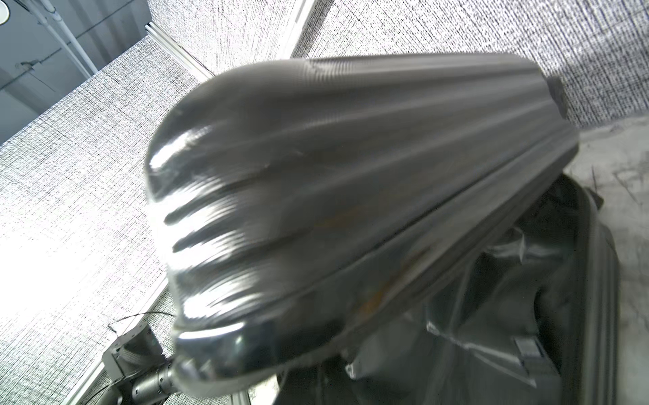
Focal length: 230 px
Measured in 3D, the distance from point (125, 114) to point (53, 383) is 0.772 meters.
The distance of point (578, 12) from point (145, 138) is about 1.059 meters.
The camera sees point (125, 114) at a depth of 0.777 meters.
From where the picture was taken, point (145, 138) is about 0.787 meters away.
